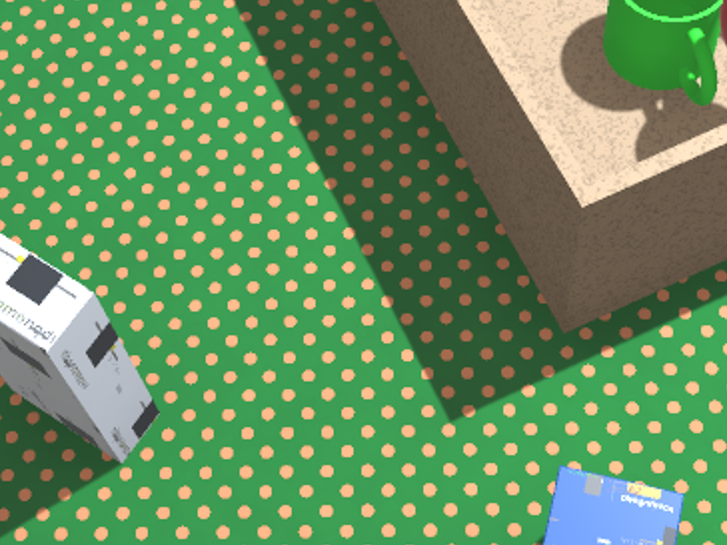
1. I want to know how far the box at pixel x=40, y=334 is from the camera. (Unit: millimeters) Reply in plain English.
Its depth is about 750 mm.
2. I want to know how far the point at x=18, y=458 is from the camera. (Unit: millimeters) Reply in plain English.
Its depth is about 918 mm.
3. I want to know how far the point at x=424, y=30 is from the camera. (Unit: millimeters) Reply in plain English.
Its depth is about 939 mm.
4. I want to know how far the point at x=562, y=10 is from the camera. (Unit: millimeters) Reply in plain English.
Its depth is about 1026 mm.
5. I want to know how far the point at x=244, y=216 is from the camera. (Unit: millimeters) Reply in plain English.
Its depth is about 978 mm.
6. I want to know how far the point at x=642, y=292 is from the camera. (Unit: millimeters) Reply in plain English.
Its depth is about 928 mm.
7. Looking at this photo, what's the depth of the point at x=306, y=320 in millimeters? Reply in plain English.
Close to 944 mm.
